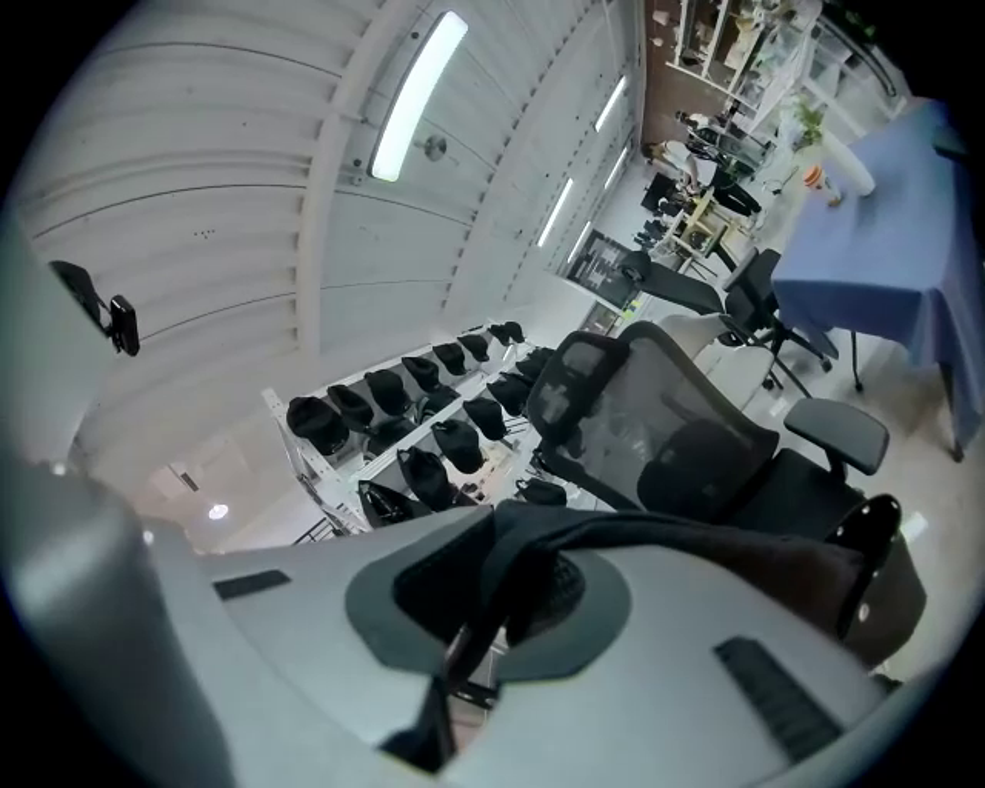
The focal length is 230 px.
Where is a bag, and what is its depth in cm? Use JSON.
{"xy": [456, 439], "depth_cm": 91.2}
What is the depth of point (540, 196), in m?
3.208
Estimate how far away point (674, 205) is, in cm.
314.8
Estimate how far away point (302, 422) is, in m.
0.678
